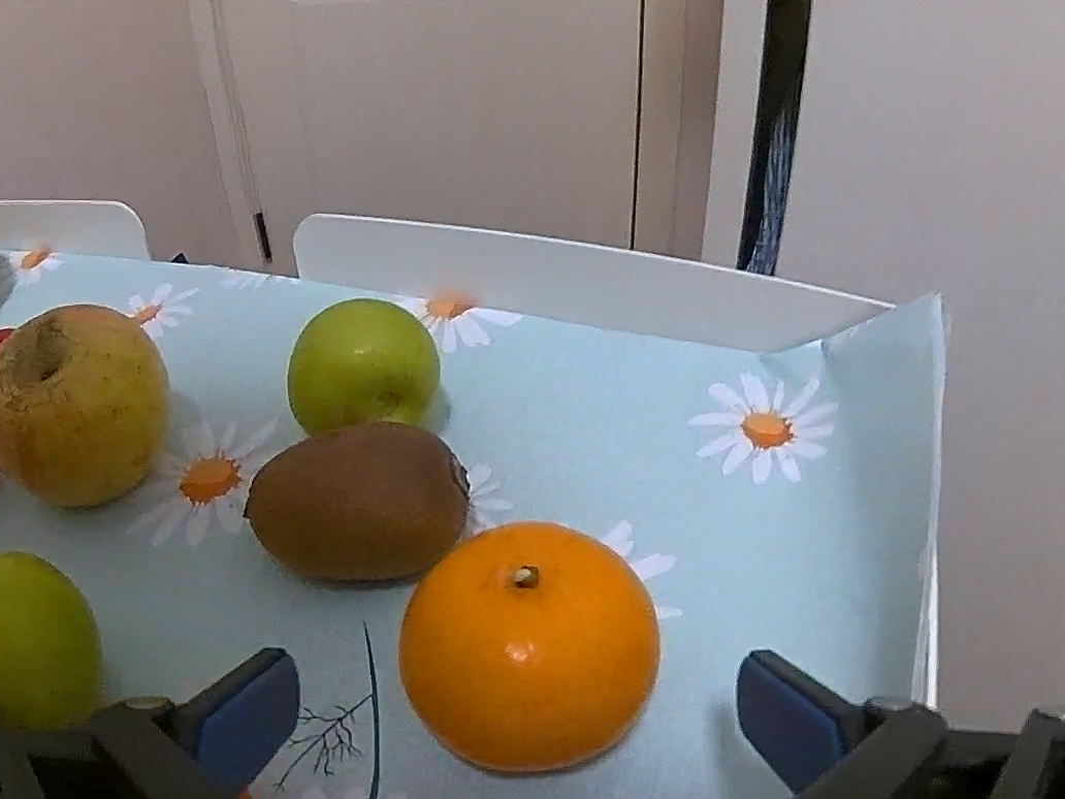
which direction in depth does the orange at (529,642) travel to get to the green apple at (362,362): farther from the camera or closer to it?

farther

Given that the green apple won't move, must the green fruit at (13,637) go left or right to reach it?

right

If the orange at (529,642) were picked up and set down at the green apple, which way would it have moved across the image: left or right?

left

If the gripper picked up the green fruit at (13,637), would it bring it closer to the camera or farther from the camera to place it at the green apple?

farther

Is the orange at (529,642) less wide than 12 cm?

yes

